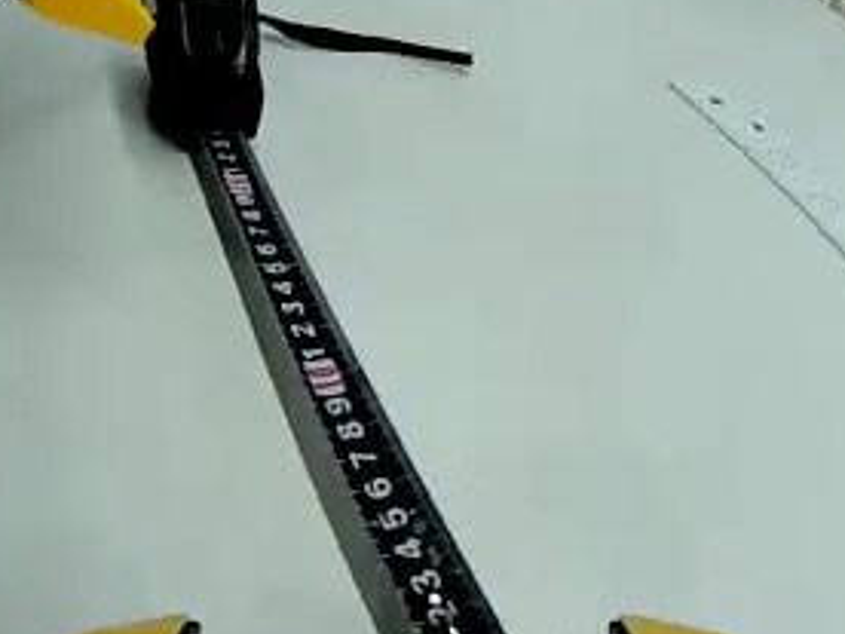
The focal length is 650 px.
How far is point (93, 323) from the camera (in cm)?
20.8
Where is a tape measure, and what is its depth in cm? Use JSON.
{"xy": [424, 598], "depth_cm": 15.6}
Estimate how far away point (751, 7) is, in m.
0.60
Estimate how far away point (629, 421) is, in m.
0.22
